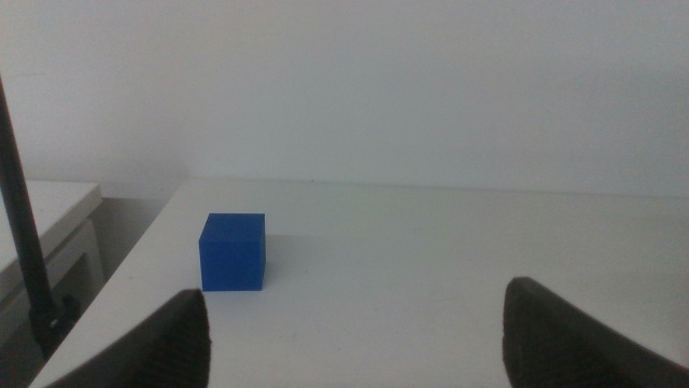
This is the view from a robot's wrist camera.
Ignoring sideways offset, the dark vertical pole is ahead of the fingertips along the gripper's pointing direction by 30.0 centimetres.
Ignoring sideways offset, the blue cube is ahead of the fingertips along the gripper's pointing direction by 28.0 centimetres.
To reach the dark vertical pole, the hand has to go left.
